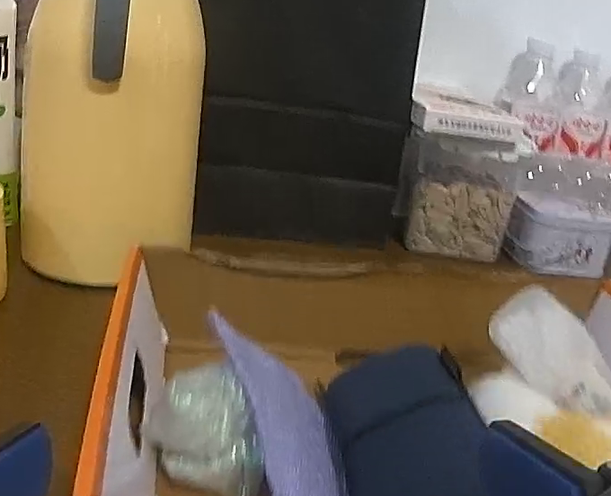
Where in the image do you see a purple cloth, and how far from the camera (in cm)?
[289,426], 29.5 cm

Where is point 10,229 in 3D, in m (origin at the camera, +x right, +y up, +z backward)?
(-0.267, 0.018, -0.569)

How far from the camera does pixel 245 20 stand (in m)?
0.585

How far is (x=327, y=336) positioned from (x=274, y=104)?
10.12 inches

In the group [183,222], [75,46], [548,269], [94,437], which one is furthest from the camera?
[548,269]

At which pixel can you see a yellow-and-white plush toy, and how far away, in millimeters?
[604,435], 289 millimeters

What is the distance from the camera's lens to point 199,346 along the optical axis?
42.5 cm

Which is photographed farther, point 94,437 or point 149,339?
point 149,339

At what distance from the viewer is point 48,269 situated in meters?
0.490

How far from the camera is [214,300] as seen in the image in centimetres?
41.8

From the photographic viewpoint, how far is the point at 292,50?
1.952ft

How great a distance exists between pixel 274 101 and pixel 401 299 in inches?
10.16

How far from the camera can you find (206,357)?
1.379ft

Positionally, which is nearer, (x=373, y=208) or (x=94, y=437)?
(x=94, y=437)

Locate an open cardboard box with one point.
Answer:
(128, 381)

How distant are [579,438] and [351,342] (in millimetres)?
185

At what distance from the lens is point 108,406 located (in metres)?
0.248

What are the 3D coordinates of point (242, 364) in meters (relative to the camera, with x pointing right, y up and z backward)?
(-0.029, -0.054, -0.307)

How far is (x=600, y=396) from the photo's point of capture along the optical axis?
0.354 m

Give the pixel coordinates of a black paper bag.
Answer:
(307, 57)

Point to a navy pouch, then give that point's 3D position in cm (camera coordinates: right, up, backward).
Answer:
(406, 444), at (4.7, -9.1, -30.0)

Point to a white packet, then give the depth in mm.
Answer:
(550, 345), 358 mm

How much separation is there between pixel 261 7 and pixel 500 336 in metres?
0.369
